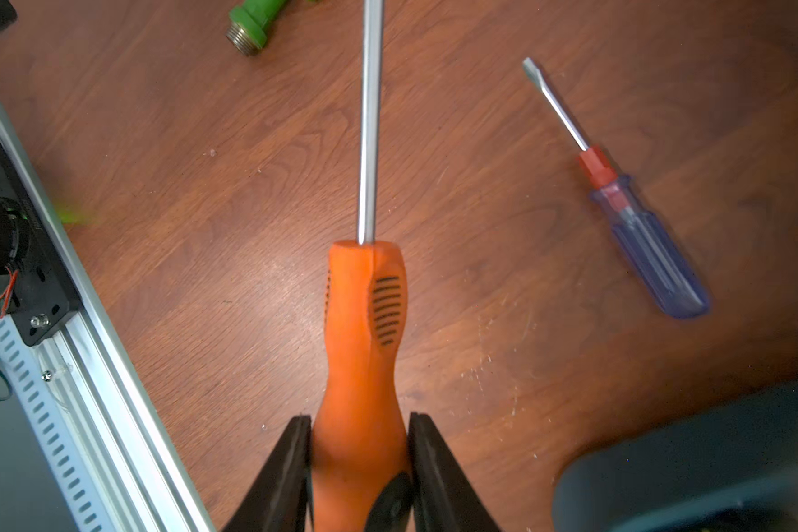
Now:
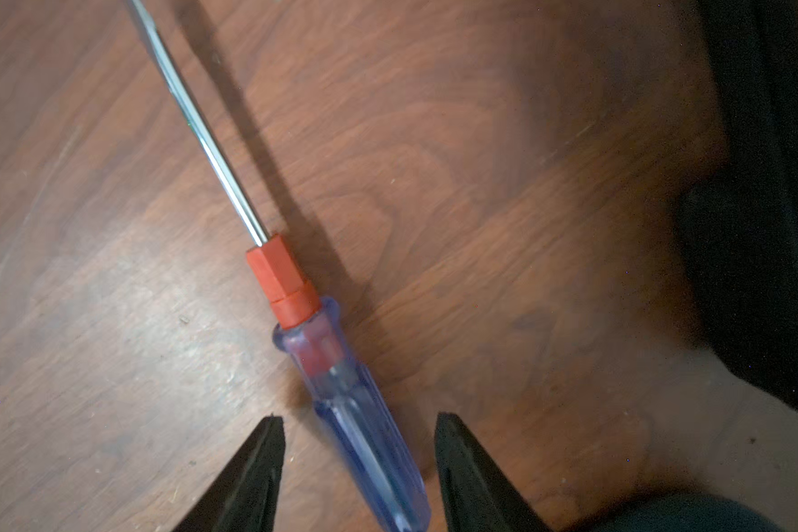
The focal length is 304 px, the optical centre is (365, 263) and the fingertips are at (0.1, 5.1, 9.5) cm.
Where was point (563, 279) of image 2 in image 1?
[778, 174]
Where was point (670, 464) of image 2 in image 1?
out of view
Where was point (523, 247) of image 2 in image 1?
[744, 154]
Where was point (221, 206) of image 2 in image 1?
[555, 138]
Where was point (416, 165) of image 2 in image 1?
[667, 113]
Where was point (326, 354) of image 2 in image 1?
[623, 200]
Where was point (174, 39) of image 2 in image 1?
[544, 69]
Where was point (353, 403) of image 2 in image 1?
[640, 226]
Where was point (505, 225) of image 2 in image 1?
[729, 142]
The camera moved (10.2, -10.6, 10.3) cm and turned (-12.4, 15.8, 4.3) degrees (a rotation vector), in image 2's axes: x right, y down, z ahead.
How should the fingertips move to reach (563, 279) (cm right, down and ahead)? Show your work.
Match in image 1: (778, 174)
Lens distortion: small
With the camera's turn undone = (778, 174) rotated by (12.4, -15.8, -4.3) degrees = (615, 108)
Parallax in y = 108 - 279 = -171 px
Pixels from centre = 108 - 263 = -155 px
Depth = (focal length * move down - pixels from centre * move ahead) / parallax = (304 * (-10.6) - (-155) * 10.3) / (-171) = (-3222.4 - (-1596.5)) / (-171) = -1625.9 / (-171) = 9.5 cm
Right of the camera = (x - centre x) * depth / focal length = (563 - 365) * 9.5 / 304 = 6.2 cm
Down from the camera = (y - centre y) * depth / focal length = (279 - 263) * 9.5 / 304 = 0.5 cm
From the fingertips = (right, down, depth) - fingertips = (6.2, 0.5, 9.5) - (0.1, 5.1, 9.5) = (6.1, -4.6, 0.0) cm
Between the fingers? no
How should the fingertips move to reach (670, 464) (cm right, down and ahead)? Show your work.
Match in image 1: out of view, so can't triangulate
Depth ~ 12.1 cm
Right of the camera ~ 12.2 cm
Down from the camera ~ 7.5 cm
From the fingertips = (right, down, depth) - fingertips = (12.2, 7.5, 12.1) - (0.1, 5.1, 9.5) = (12.1, 2.4, 2.6) cm
Between the fingers? no
